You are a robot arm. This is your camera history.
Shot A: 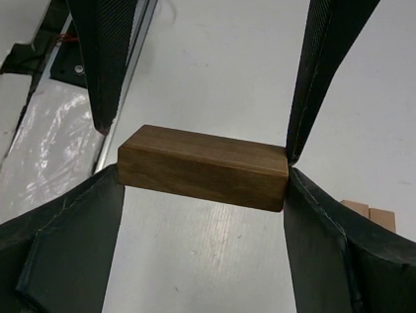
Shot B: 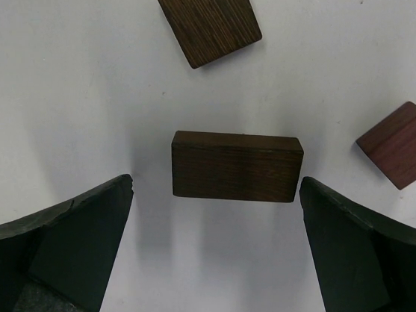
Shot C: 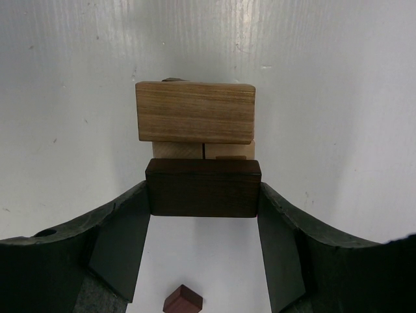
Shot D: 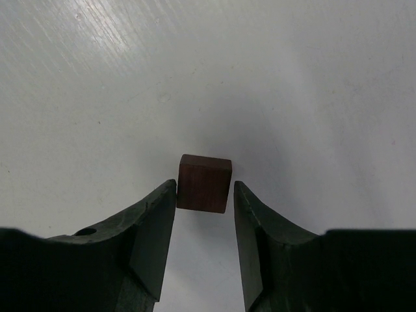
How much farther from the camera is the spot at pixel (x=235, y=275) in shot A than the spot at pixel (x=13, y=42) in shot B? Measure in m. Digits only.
0.303

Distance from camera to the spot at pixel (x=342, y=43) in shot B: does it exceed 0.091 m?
yes

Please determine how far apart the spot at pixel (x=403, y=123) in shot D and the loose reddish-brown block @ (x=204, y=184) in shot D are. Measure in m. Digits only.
0.116

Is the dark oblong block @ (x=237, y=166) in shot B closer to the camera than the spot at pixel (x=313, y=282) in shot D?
no

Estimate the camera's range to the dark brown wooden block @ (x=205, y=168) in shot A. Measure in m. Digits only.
0.136

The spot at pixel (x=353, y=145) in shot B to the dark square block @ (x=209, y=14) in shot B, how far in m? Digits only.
0.092

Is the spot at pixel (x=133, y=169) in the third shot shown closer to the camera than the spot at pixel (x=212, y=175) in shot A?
no

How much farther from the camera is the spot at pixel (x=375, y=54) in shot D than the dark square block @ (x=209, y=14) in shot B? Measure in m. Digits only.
0.023

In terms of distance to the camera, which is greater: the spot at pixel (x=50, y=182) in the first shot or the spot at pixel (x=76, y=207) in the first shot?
spot at pixel (x=50, y=182) in the first shot

